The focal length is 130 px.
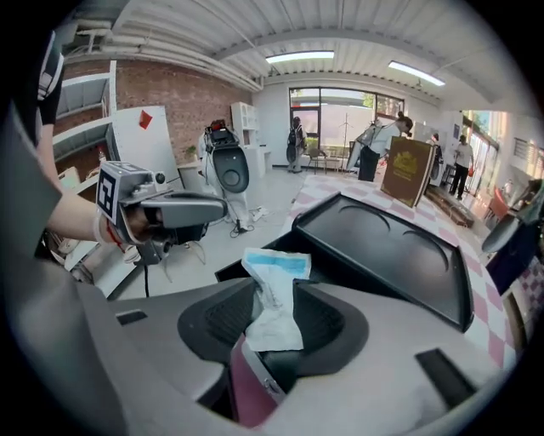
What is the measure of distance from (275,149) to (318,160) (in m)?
1.433

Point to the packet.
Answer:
(274, 261)

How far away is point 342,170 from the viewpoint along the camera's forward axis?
3.511 meters

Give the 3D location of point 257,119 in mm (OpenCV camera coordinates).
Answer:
(-404, -2907, 3424)

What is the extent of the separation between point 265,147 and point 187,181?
8.236 feet

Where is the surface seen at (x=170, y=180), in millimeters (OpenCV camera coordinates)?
(-1209, -394, 1281)

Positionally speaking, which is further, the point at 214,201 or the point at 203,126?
the point at 203,126

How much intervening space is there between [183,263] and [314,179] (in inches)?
60.29

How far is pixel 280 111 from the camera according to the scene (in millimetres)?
3359

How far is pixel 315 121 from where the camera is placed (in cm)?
335.4

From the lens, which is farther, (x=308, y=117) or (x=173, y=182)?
(x=308, y=117)

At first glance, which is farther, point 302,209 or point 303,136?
point 303,136

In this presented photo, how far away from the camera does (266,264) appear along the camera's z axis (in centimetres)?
13.2

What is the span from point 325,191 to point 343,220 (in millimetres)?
292

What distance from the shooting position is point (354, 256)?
0.121 metres

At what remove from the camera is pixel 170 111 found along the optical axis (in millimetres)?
1420

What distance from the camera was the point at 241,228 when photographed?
1.601m

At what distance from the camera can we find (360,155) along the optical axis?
4.839 ft
